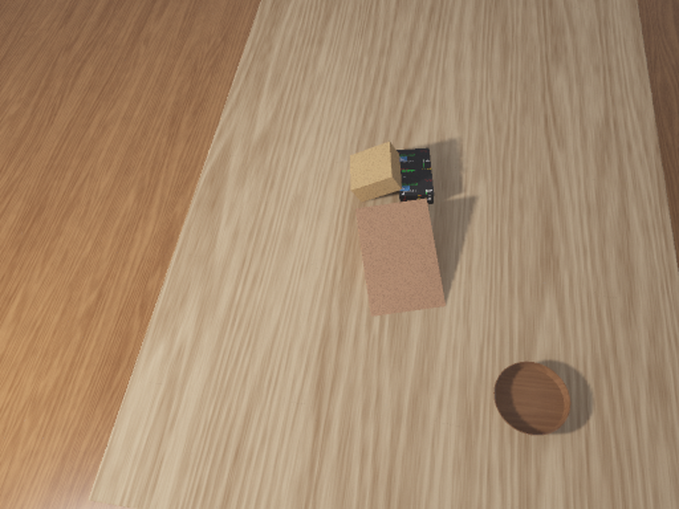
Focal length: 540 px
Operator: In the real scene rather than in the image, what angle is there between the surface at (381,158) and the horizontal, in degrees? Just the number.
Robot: 24
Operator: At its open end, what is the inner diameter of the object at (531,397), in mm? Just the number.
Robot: 120
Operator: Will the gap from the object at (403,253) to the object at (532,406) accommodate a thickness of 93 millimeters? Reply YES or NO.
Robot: YES
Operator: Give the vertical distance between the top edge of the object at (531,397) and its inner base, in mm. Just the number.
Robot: 16
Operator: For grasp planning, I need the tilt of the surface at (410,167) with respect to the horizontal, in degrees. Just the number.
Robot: 0
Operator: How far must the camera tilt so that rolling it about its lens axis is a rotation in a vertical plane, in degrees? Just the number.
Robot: 60
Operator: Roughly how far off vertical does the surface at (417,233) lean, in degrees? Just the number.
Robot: 74
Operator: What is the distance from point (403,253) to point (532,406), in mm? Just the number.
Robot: 350
